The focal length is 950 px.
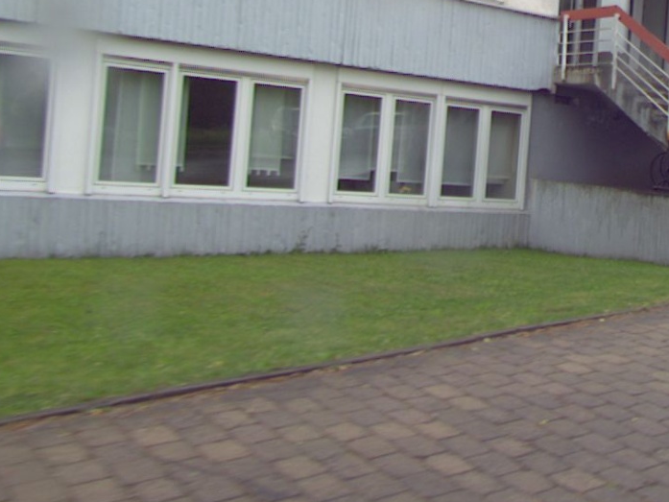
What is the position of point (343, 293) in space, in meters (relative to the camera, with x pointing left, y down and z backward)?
(-0.10, 0.34, -8.47)

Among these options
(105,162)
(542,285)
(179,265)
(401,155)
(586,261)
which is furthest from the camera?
(401,155)

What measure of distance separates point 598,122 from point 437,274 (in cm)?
712

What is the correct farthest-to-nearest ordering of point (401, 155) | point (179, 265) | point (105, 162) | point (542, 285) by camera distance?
point (401, 155), point (105, 162), point (179, 265), point (542, 285)

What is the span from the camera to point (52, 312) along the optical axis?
7607mm

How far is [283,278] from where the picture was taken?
30.9ft

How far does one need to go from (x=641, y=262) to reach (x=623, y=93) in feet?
9.77

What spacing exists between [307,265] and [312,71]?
3.12 m

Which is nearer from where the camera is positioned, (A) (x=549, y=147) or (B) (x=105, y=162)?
(B) (x=105, y=162)

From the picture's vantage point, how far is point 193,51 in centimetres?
1232

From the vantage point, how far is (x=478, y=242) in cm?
1453

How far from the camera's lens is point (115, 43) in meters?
11.9

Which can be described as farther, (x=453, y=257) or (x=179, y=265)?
(x=453, y=257)

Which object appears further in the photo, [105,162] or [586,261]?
[105,162]

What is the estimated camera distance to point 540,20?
1448 centimetres

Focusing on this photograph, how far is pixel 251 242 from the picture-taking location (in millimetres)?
12922

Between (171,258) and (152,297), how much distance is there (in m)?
3.44

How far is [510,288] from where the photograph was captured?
891cm

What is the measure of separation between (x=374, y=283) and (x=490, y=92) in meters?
6.20

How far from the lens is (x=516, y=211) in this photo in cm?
1479

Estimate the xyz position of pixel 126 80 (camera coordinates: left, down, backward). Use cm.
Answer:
(251, -204, -1233)

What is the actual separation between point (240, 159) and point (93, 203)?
188 cm

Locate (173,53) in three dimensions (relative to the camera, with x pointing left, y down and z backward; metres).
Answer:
(1.95, -2.37, -12.25)
